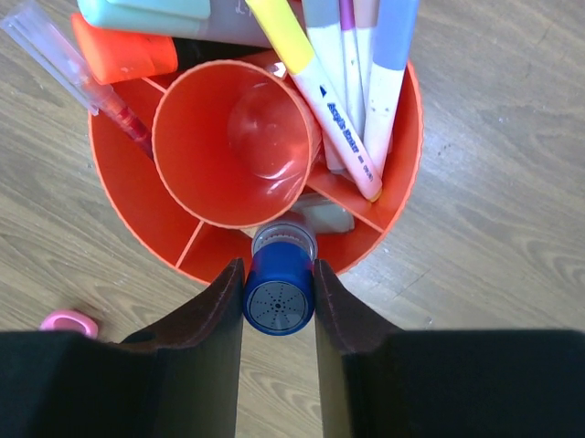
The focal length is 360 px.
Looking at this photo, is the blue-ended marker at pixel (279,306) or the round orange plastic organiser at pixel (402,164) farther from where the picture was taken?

the round orange plastic organiser

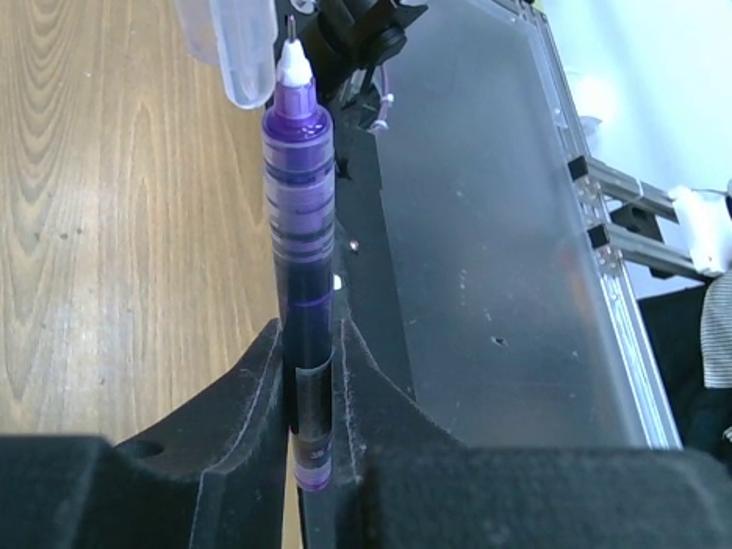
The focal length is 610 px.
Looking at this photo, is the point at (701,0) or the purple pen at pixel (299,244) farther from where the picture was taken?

the point at (701,0)

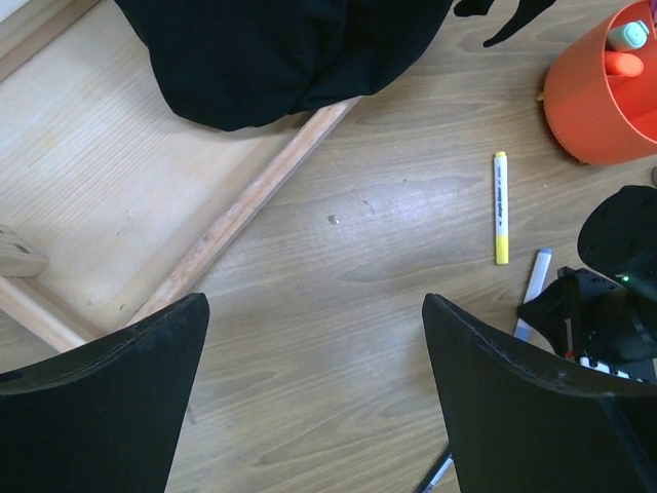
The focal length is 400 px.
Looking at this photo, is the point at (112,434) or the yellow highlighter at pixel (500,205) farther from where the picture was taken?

the yellow highlighter at pixel (500,205)

